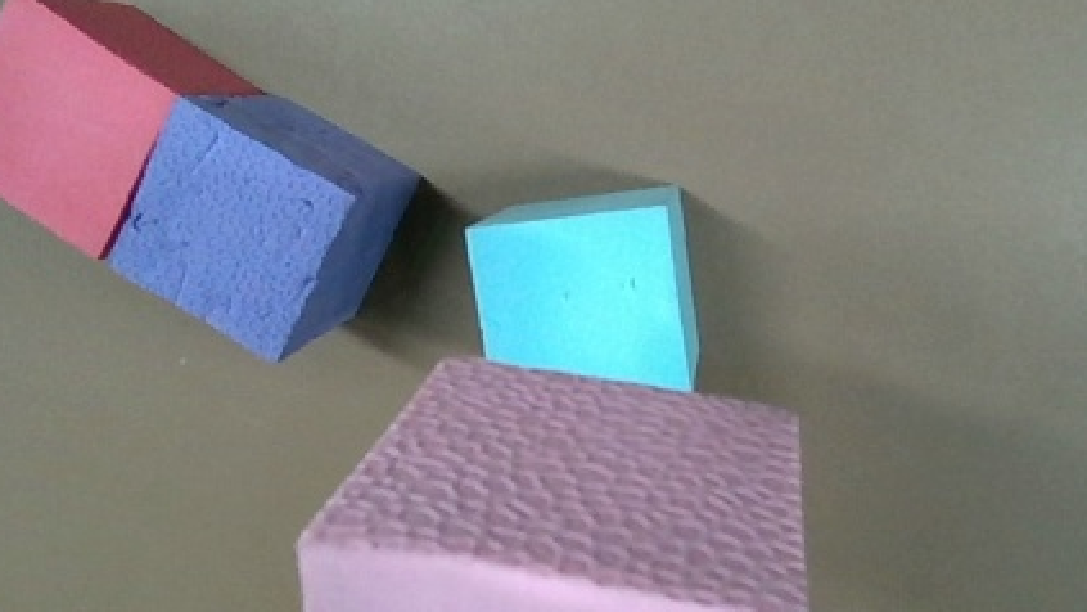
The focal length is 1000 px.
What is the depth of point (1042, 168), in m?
0.327
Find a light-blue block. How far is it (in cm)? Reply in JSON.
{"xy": [584, 276], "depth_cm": 28.7}
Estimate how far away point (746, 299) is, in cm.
34.5
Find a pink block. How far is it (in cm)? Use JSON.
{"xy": [75, 83], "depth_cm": 29.4}
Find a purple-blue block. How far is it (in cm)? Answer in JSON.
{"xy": [265, 212], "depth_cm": 29.3}
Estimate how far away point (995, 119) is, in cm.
32.5
